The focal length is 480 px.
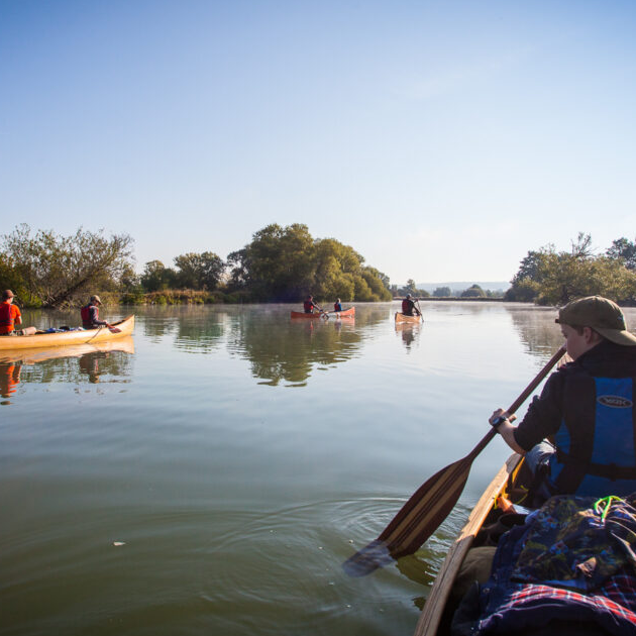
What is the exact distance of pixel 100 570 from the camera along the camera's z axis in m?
3.21

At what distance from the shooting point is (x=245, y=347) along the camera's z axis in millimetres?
15143

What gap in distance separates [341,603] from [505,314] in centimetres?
3962

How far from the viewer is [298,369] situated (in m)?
11.0

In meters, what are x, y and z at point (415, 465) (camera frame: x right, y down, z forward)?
(1.05, 1.59, 5.23)

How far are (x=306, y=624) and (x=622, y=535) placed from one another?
177 cm

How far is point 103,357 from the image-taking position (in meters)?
12.9

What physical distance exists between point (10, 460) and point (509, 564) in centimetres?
511

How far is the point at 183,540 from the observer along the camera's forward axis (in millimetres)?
3615

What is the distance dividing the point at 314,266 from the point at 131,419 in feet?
210

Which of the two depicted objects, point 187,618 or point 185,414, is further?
point 185,414

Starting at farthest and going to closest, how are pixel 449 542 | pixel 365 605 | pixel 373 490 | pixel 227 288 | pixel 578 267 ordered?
pixel 227 288, pixel 578 267, pixel 373 490, pixel 449 542, pixel 365 605

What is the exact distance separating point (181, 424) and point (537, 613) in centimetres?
556

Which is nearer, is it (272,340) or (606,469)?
(606,469)

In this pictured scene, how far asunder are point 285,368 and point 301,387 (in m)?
2.08

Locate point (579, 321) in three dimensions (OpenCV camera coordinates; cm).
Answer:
(147, 2, 271)

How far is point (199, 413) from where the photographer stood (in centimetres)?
714

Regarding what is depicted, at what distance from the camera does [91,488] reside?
4470 millimetres

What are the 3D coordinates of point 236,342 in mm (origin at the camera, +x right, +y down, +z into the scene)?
(-2801, 850, 16560)

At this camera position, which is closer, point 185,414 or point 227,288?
point 185,414

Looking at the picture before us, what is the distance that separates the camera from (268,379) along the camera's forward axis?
9867 mm

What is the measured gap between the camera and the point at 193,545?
3550mm

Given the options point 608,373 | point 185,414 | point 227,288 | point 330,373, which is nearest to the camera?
point 608,373
